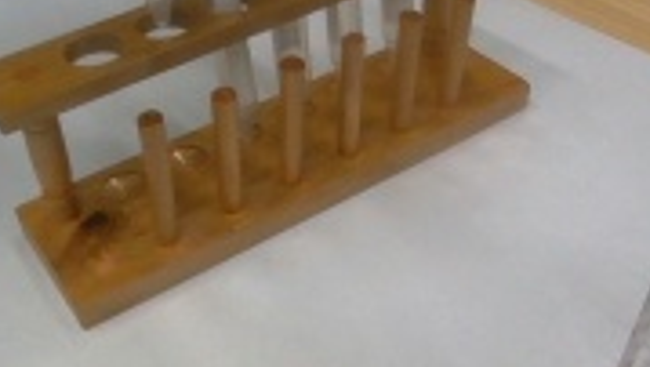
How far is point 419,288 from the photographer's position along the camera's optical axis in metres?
0.315

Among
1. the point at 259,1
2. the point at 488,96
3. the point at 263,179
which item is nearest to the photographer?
the point at 259,1

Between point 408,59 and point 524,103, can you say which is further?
point 524,103

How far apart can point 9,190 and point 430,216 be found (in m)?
0.194

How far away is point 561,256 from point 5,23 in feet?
1.162

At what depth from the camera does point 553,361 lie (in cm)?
29.1

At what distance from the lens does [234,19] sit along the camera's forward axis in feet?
0.996

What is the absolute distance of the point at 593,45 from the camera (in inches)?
17.69

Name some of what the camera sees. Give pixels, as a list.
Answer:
- wooden tube rack [252, 110]

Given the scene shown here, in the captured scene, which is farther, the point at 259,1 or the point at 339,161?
the point at 339,161

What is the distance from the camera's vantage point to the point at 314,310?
0.306 meters

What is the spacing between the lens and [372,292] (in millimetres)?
314

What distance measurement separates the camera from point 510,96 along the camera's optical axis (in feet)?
1.279

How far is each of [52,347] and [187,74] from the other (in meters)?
0.189

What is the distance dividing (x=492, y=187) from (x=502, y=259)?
0.145 ft

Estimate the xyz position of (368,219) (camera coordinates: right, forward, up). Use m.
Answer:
(0.018, 0.345, -0.016)

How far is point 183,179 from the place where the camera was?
33.8 cm

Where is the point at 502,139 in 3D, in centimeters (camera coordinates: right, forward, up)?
(8.3, 38.7, 2.0)
